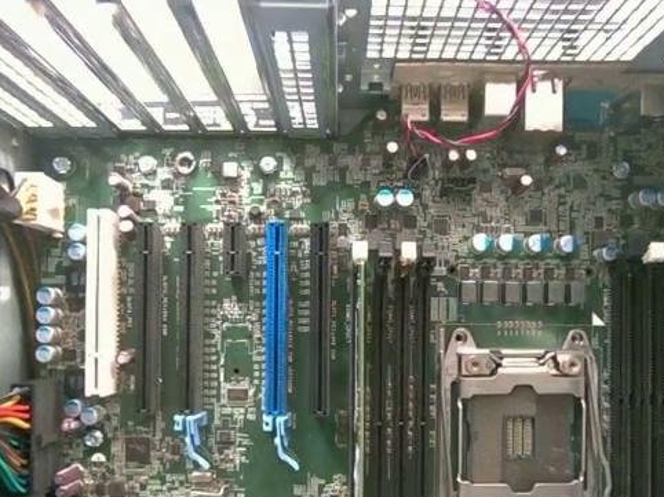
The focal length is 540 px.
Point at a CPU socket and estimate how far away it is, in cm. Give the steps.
Pixel: (521, 439)
Opposite edges: (440, 436), (599, 436)
Size in pixels = 599 - 440 = 159 px
Physical size: about 7.8 cm
Distance from the camera = focal length * physical size / size in pixels = 540 * 7.8 / 159 = 26.5 cm
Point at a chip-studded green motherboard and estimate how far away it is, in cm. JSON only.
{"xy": [517, 299], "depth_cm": 25.8}
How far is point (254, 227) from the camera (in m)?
0.26
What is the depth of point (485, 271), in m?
0.26
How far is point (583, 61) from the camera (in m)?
0.23
